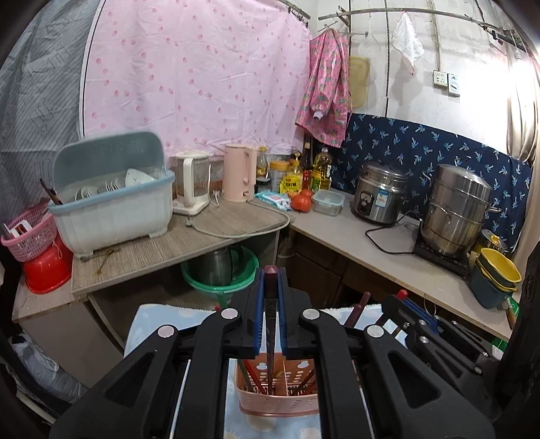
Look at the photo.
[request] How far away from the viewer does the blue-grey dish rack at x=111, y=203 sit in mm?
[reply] About 423 mm.
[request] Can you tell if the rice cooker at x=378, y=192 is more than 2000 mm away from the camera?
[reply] Nope
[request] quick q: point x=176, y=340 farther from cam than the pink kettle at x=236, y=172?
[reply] Nope
